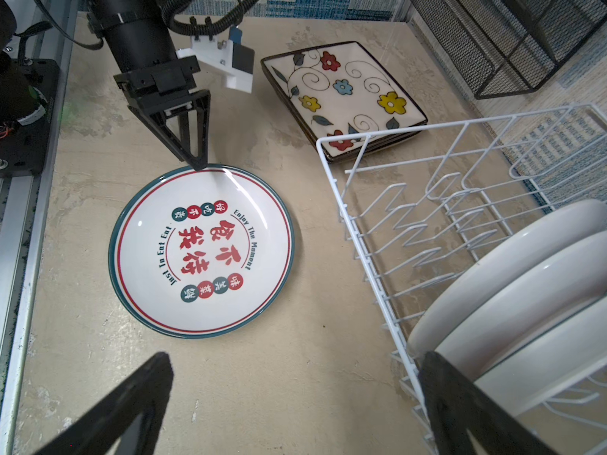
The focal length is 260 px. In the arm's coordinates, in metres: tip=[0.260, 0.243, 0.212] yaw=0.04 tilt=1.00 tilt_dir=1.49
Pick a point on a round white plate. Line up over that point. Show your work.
Round white plate: at (572, 278)
Going straight down, the gripper lands at: (261, 379)
Offset right in the picture ≈ 0.185 m
Offset up in the picture ≈ 0.053 m
Picture right, in the arm's axes = (cos(yaw), sin(yaw)) = (cos(0.04), sin(0.04)) = (0.999, 0.040)
Picture up, in the arm's axes = (-sin(yaw), cos(yaw)) = (-0.040, 0.999)
Move = offset right * picture right + offset up * picture up = 0.185 * (0.999, 0.040) + 0.053 * (-0.040, 0.999) = (0.183, 0.060) m
Target = tip + move = (0.260, 0.243) + (0.183, 0.060) = (0.443, 0.303) m
Length of the move = sqrt(0.183^2 + 0.060^2) = 0.193 m
Lined up before moving (within 0.02 m)? 0.193 >= 0.02, so no
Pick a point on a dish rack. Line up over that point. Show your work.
Dish rack: at (428, 207)
Going straight down, the gripper lands at: (261, 379)
Offset right in the picture ≈ 0.243 m
Offset up in the picture ≈ 0.223 m
Picture right, in the arm's axes = (cos(yaw), sin(yaw)) = (cos(0.04), sin(0.04)) = (0.999, 0.040)
Picture up, in the arm's axes = (-sin(yaw), cos(yaw)) = (-0.040, 0.999)
Move = offset right * picture right + offset up * picture up = 0.243 * (0.999, 0.040) + 0.223 * (-0.040, 0.999) = (0.234, 0.232) m
Target = tip + move = (0.260, 0.243) + (0.234, 0.232) = (0.494, 0.475) m
Length of the move = sqrt(0.234^2 + 0.232^2) = 0.330 m
Lined up before moving (within 0.02 m)? 0.330 >= 0.02, so no
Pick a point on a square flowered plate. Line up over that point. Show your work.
Square flowered plate: at (337, 89)
Going straight down, the gripper lands at: (261, 379)
Offset right in the picture ≈ 0.092 m
Offset up in the picture ≈ 0.401 m
Picture right, in the arm's axes = (cos(yaw), sin(yaw)) = (cos(0.04), sin(0.04)) = (0.999, 0.040)
Picture up, in the arm's axes = (-sin(yaw), cos(yaw)) = (-0.040, 0.999)
Move = offset right * picture right + offset up * picture up = 0.092 * (0.999, 0.040) + 0.401 * (-0.040, 0.999) = (0.076, 0.404) m
Target = tip + move = (0.260, 0.243) + (0.076, 0.404) = (0.336, 0.647) m
Length of the move = sqrt(0.076^2 + 0.404^2) = 0.411 m
Lined up before moving (within 0.02 m)? 0.411 >= 0.02, so no
